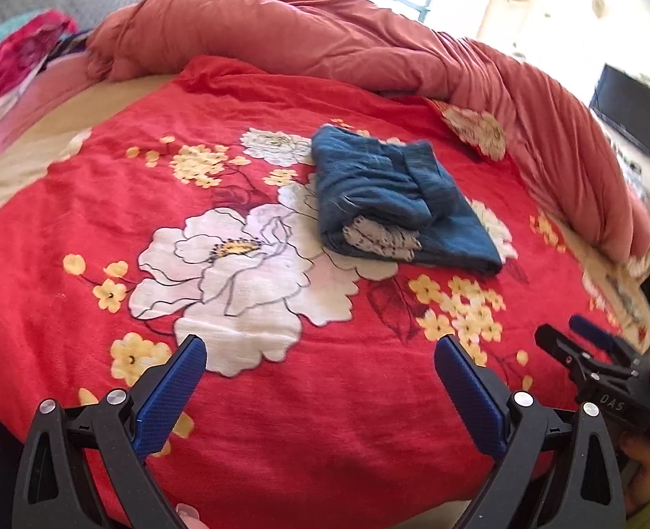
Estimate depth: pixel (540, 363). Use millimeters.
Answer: roughly 171 millimeters
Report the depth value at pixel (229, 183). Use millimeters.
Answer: roughly 248 millimeters
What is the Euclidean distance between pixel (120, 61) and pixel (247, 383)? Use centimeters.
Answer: roughly 81.3 centimeters
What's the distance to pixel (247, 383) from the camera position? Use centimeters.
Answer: roughly 12.2 centimeters
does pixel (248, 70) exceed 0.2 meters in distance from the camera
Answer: yes
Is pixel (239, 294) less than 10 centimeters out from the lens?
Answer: no
